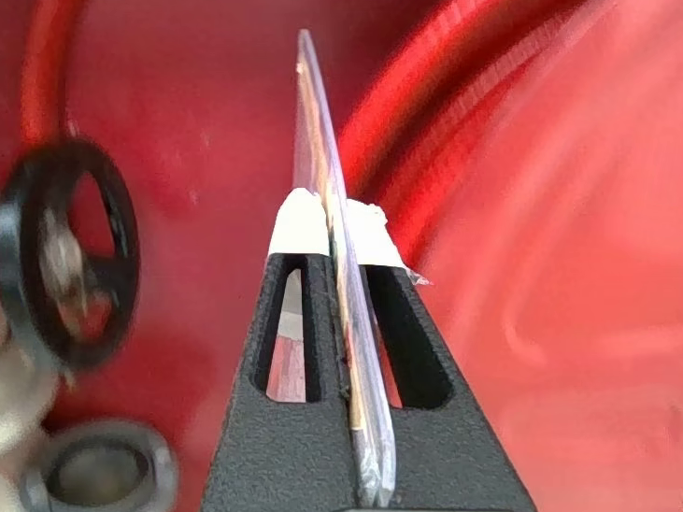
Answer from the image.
Q: I'd like the distance from the camera to the spot at pixel column 214, row 106. Answer in cm.
A: 32.7 cm
Q: From the camera, how far is the spot at pixel column 499, row 221? Answer in cm.
A: 21.1 cm
Q: Is the red hose reel seen at column 659, row 231 farther from the camera than the hose coupling seen at column 97, row 484, or is it the other way around?
A: The hose coupling
Q: At what distance from the camera does the spot at pixel column 161, row 375 appear? Answer in cm.
A: 43.3 cm
Q: Determine whether the spot at pixel column 423, row 69 or the spot at pixel column 123, row 62 is closer to the camera.
A: The spot at pixel column 423, row 69
Q: The red hose reel seen at column 659, row 231 from the hose coupling seen at column 97, row 484, distance? Answer in cm.
A: 37.8 cm
Q: Tell me if the spot at pixel column 681, row 273 is nearer to the camera than 30 cm. True or false?
A: True
Q: Camera-to-spot at pixel column 99, row 406 range? Answer in cm.
A: 45.2 cm
